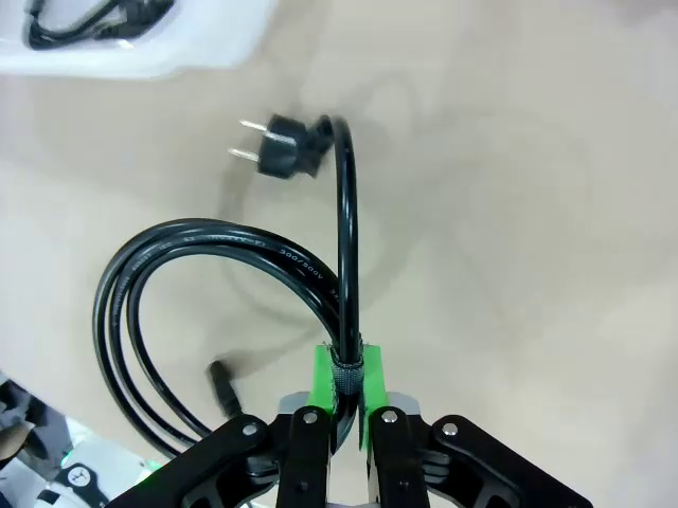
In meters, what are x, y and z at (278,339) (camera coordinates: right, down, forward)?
(-0.047, 0.057, 0.278)

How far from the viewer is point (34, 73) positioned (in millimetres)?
231

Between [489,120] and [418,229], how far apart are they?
83 mm

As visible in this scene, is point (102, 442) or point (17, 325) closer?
point (17, 325)

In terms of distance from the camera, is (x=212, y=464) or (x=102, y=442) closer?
(x=212, y=464)

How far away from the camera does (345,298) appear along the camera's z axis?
0.429ft

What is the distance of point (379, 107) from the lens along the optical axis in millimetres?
219

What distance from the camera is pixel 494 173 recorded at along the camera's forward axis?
0.220m

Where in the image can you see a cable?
[346,234]

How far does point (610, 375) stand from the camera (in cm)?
24.8

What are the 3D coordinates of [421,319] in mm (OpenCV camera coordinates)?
(55, 39, 256)

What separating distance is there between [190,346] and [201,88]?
7.90 inches

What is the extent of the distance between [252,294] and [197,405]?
0.442 ft

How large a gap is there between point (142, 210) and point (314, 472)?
0.249m

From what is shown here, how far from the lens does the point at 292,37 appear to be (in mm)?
212

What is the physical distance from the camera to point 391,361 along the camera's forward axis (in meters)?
0.270

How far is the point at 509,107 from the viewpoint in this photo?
0.676ft

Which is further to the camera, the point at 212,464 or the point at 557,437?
the point at 557,437
